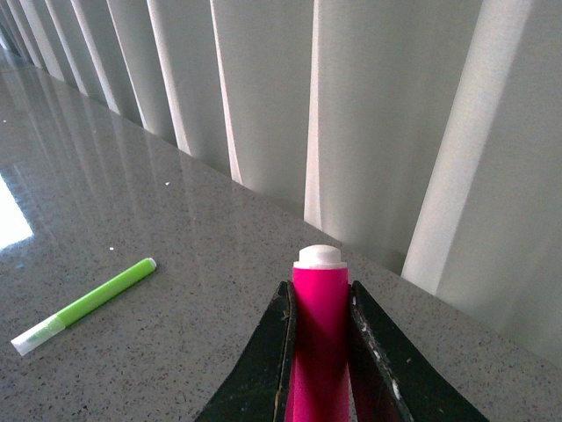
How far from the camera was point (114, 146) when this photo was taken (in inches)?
25.00

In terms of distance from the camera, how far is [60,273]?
0.373 m

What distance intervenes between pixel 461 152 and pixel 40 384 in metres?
0.370

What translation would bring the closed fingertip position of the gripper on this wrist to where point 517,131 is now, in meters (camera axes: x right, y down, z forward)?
(0.149, -0.078, 0.129)

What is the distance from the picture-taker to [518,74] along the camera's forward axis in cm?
20.7

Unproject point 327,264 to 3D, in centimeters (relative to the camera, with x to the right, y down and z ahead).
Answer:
(1.2, 1.3, 9.0)

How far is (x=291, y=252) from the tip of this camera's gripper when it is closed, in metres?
0.309

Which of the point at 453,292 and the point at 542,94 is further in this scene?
the point at 453,292

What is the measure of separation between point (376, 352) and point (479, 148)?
21.9 cm

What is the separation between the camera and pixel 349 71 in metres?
0.305

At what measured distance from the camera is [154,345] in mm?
305

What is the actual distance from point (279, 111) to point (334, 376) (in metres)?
0.368

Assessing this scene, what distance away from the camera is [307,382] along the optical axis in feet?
0.286

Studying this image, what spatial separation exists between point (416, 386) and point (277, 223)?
0.394m

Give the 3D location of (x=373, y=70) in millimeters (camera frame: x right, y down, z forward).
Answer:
(81, -127, 306)

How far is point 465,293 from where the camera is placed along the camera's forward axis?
33.3 cm

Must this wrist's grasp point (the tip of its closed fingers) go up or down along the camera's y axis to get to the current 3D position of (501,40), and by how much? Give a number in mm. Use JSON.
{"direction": "up", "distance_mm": 123}

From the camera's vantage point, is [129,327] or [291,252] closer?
[129,327]

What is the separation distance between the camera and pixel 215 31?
0.394m

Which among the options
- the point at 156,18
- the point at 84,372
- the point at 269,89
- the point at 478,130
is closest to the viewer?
the point at 478,130

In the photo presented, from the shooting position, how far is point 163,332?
12.39 inches

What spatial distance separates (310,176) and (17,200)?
422mm

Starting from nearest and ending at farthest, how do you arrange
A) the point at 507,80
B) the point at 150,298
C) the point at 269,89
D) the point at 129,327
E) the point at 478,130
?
the point at 507,80 → the point at 478,130 → the point at 129,327 → the point at 150,298 → the point at 269,89

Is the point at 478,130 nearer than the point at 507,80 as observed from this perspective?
No

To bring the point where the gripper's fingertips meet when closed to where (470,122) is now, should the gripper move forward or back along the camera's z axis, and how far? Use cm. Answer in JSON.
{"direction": "forward", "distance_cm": 13.3}

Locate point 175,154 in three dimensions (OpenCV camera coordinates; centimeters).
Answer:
(-18.3, -10.5, 60.2)

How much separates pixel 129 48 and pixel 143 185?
9.84 inches
